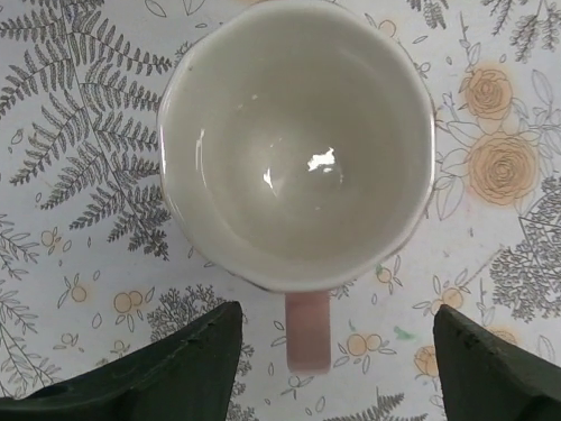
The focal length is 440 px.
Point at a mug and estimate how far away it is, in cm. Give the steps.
Pixel: (291, 64)
Edges: (164, 94), (404, 242)
Apparent size = √((404 - 164)² + (242 - 94)²) = 282 px
True size ≈ 8.0 cm
Depth = focal length × true size / apparent size = 440 × 8.0 / 282 = 12.5 cm
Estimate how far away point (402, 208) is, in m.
0.131
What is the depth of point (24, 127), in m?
0.227
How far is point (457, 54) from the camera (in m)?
0.235
